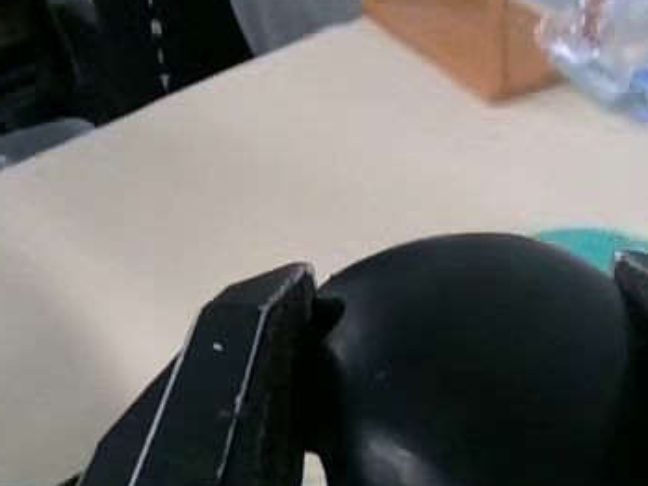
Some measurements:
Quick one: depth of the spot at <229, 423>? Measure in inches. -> 2.5 in
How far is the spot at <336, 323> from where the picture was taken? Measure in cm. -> 8.9 cm
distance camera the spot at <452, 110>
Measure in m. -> 0.733 m
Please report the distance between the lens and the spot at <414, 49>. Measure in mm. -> 847 mm
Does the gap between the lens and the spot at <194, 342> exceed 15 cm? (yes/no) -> no
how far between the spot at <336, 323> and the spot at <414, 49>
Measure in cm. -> 80.1 cm
